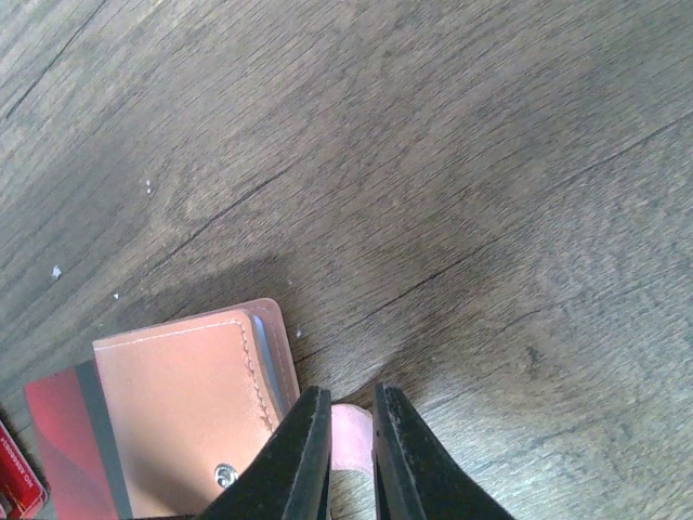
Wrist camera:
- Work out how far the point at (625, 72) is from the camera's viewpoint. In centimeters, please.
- Estimated at 11.5 cm.
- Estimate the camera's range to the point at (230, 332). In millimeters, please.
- Its depth is about 128 mm.
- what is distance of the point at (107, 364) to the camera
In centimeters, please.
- About 15.2 cm from the camera.
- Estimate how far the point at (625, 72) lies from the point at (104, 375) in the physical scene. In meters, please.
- Straight line: 0.194 m.
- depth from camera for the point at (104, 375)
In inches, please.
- Its depth is about 6.1 in.
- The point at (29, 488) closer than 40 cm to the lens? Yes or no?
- yes
